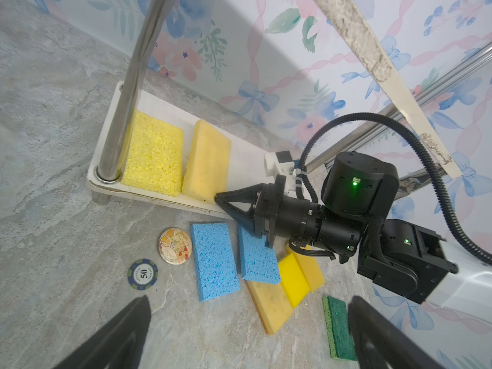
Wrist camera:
In the gripper's camera frame, the direction toward the shiny shelf post at [127, 96] is up.
Relative to the gripper, the shiny shelf post at [127, 96] is on the left.
With respect to the fingers, the poker chip at [142, 273] is located on the left.
The straight-line distance between the gripper tips and the round picture badge at [175, 245] is twenty-eight centimetres.
Measured sideways from the fingers, the position of the bright yellow sponge at [152, 153] is fourteen centimetres to the left.
Relative to the camera, the pale yellow sponge at [207, 160] sits at a depth of thirty-six centimetres.
